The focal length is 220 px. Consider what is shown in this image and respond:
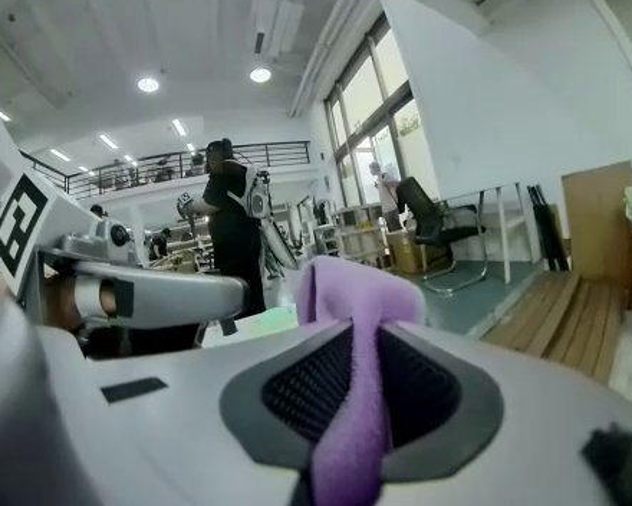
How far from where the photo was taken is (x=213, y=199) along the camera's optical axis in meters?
1.518

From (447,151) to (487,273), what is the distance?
1.491 m

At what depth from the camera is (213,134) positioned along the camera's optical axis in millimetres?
5540

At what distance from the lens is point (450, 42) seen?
1378 millimetres

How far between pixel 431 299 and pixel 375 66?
4044mm

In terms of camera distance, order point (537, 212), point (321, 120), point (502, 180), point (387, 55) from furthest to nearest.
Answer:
point (321, 120) > point (387, 55) > point (502, 180) > point (537, 212)

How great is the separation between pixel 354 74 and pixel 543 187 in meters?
4.470

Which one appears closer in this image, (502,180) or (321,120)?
(502,180)

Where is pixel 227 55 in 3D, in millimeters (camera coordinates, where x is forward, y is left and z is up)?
(3960, 2462, 4551)

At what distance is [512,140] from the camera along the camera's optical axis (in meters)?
1.264

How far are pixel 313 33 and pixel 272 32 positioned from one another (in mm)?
1024

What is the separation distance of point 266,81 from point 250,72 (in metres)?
0.540

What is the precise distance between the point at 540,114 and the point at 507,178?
688 mm

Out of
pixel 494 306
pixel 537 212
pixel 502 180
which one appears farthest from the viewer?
pixel 502 180

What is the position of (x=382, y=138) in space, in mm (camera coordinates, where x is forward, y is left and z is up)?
(3517, -1182, 2127)

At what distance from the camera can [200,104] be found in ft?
16.649

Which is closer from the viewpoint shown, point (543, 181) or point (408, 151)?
point (543, 181)

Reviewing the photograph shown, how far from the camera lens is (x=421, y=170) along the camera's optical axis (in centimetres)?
284.8

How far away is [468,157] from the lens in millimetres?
1764

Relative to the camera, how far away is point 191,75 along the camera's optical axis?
4.362 metres

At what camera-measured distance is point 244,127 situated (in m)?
5.714

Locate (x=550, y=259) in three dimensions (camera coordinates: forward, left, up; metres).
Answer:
(1.169, -1.938, -0.155)

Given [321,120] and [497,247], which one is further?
[321,120]
